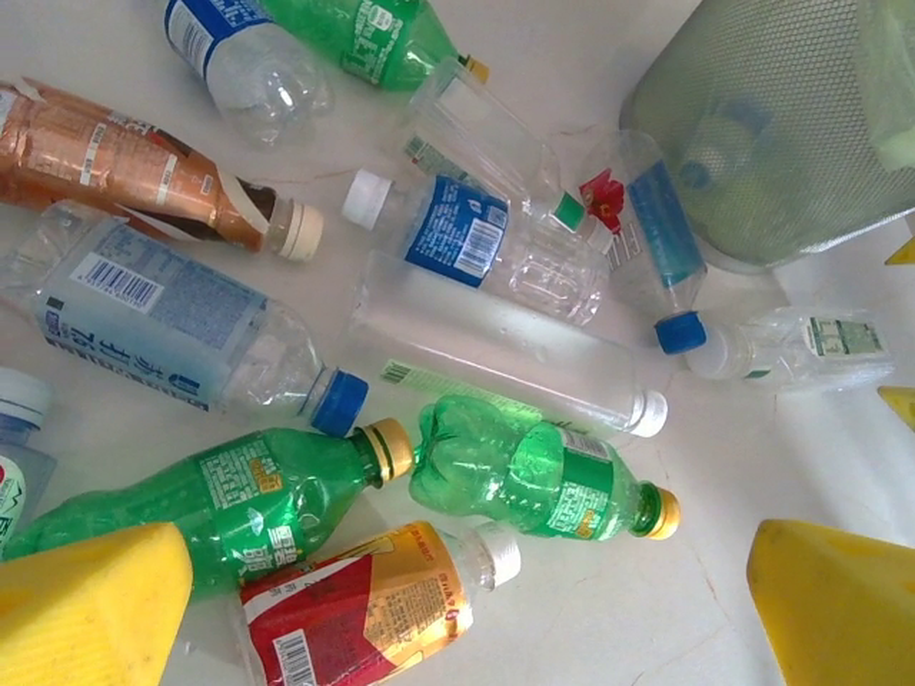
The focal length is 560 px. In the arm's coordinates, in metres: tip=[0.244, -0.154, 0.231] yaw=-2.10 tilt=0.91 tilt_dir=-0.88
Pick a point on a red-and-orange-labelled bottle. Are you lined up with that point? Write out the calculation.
Red-and-orange-labelled bottle: at (358, 608)
Where the gripper would land if lowered vertically: (304, 565)
Error right in the picture ≈ 0.022 m
Error up in the picture ≈ -0.017 m
Picture right, in the arm's axes = (cos(yaw), sin(yaw)) = (cos(-2.10), sin(-2.10)) = (-0.505, -0.863)
Picture up, in the arm's axes = (-sin(yaw), cos(yaw)) = (0.863, -0.505)
Move = error right × picture right + error up × picture up = 0.022 × (-0.505, -0.863) + (-0.017) × (0.863, -0.505) = (-0.026, -0.010) m
Goal = tip + move = (0.244, -0.154) + (-0.026, -0.010) = (0.218, -0.164) m
Distance to move = √((-0.026)² + (-0.010)²) = 0.028 m
Lined up (within 0.02 m)? 0.028 ≥ 0.02, so no
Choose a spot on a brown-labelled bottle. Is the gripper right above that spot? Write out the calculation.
Brown-labelled bottle: at (115, 165)
Where the gripper would land if lowered vertically: (304, 565)
Error right in the picture ≈ -0.103 m
Error up in the picture ≈ 0.169 m
Picture right, in the arm's axes = (cos(yaw), sin(yaw)) = (cos(-2.10), sin(-2.10)) = (-0.505, -0.863)
Picture up, in the arm's axes = (-sin(yaw), cos(yaw)) = (0.863, -0.505)
Move = error right × picture right + error up × picture up = -0.103 × (-0.505, -0.863) + 0.169 × (0.863, -0.505) = (0.198, 0.004) m
Goal = tip + move = (0.244, -0.154) + (0.198, 0.004) = (0.442, -0.150) m
Distance to move = √(0.198² + 0.004²) = 0.198 m
Lined up (within 0.02 m)? 0.198 ≥ 0.02, so no
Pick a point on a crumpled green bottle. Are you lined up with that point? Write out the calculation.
Crumpled green bottle: at (538, 479)
Where the gripper would land if lowered vertically: (304, 565)
Error right in the picture ≈ 0.110 m
Error up in the picture ≈ 0.040 m
Picture right, in the arm's axes = (cos(yaw), sin(yaw)) = (cos(-2.10), sin(-2.10)) = (-0.505, -0.863)
Picture up, in the arm's axes = (-sin(yaw), cos(yaw)) = (0.863, -0.505)
Move = error right × picture right + error up × picture up = 0.110 × (-0.505, -0.863) + 0.040 × (0.863, -0.505) = (-0.021, -0.115) m
Goal = tip + move = (0.244, -0.154) + (-0.021, -0.115) = (0.223, -0.269) m
Distance to move = √((-0.021)² + (-0.115)²) = 0.117 m
Lined up (within 0.02 m)? 0.117 ≥ 0.02, so no
